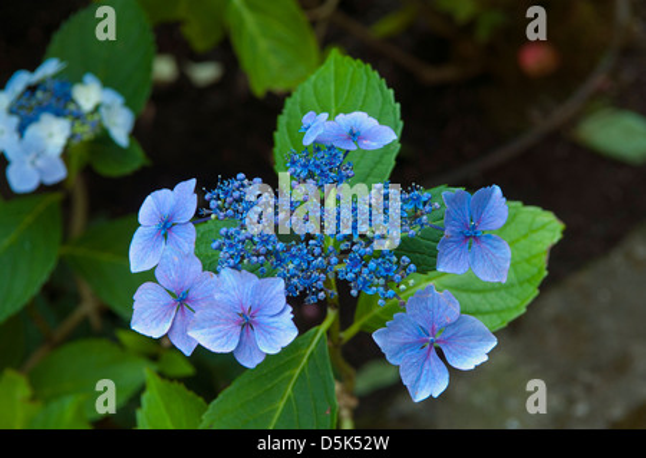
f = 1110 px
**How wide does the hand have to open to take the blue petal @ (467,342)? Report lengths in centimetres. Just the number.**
1.6

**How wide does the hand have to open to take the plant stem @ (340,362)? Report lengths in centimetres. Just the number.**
0.6

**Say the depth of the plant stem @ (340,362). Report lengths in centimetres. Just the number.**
42.7

